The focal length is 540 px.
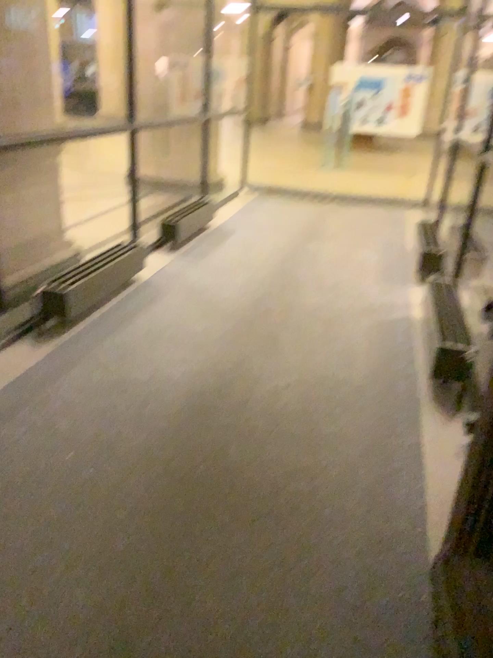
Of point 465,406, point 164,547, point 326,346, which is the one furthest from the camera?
point 326,346

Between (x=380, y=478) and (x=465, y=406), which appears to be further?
(x=465, y=406)

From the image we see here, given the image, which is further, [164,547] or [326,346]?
[326,346]

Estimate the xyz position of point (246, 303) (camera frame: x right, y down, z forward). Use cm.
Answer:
(1, -14, 416)

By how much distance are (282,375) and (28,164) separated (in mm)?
2403

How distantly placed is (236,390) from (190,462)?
2.17ft

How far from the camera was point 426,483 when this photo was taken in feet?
7.74

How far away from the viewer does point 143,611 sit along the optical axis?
171 cm

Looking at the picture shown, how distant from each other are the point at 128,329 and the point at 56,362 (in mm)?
598

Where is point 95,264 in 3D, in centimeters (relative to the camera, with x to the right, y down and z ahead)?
(-109, -41, 395)

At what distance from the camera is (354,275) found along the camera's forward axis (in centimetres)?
492

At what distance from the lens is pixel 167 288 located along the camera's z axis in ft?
14.3

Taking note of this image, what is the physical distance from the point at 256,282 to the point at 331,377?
5.30 ft

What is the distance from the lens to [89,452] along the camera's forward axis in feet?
7.88

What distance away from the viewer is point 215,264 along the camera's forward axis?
4953mm

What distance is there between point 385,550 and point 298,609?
44 centimetres

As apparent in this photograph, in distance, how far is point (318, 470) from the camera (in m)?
2.40

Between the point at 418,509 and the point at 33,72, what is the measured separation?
3.61 meters

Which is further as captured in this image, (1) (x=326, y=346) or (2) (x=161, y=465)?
(1) (x=326, y=346)

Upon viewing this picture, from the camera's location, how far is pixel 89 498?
84.3 inches

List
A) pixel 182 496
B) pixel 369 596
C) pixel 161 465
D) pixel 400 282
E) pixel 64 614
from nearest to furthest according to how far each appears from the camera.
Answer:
1. pixel 64 614
2. pixel 369 596
3. pixel 182 496
4. pixel 161 465
5. pixel 400 282

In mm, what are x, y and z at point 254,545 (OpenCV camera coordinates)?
(32, 816, 1995)

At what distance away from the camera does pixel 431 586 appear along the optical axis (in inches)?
67.5
